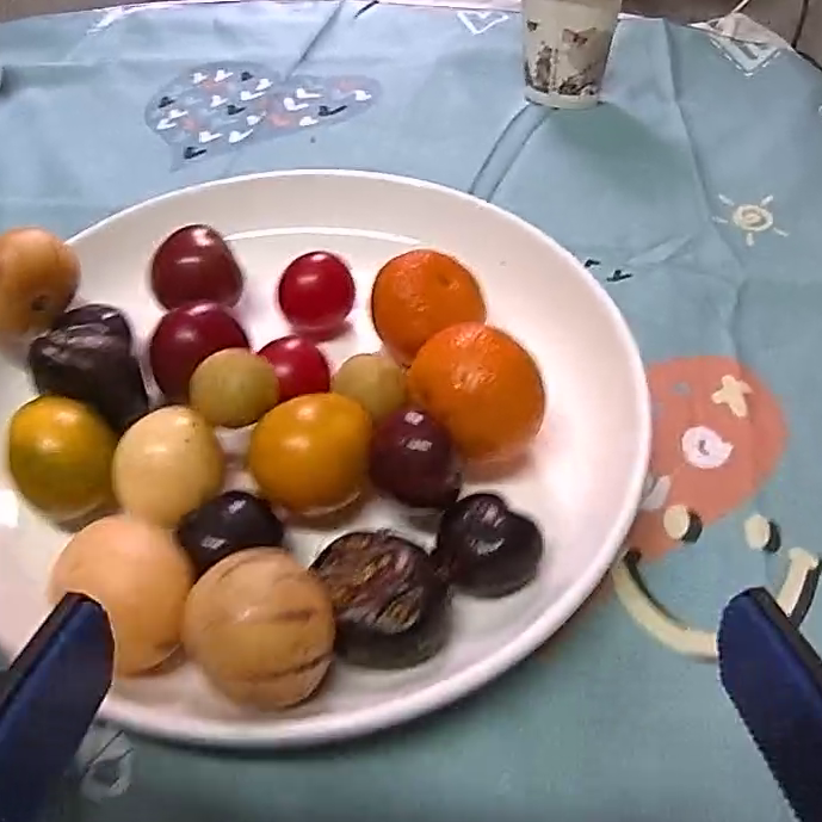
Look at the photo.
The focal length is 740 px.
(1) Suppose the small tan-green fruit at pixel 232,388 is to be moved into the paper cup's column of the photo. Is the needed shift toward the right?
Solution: yes
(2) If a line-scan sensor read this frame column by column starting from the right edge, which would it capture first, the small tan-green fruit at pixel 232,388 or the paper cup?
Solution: the paper cup
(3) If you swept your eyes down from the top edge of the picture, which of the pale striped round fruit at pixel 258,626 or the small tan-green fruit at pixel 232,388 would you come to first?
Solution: the small tan-green fruit
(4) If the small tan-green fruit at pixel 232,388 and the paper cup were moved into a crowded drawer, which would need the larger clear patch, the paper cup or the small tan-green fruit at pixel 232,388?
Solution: the paper cup
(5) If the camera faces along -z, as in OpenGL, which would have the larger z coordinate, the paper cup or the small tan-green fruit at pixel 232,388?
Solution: the small tan-green fruit
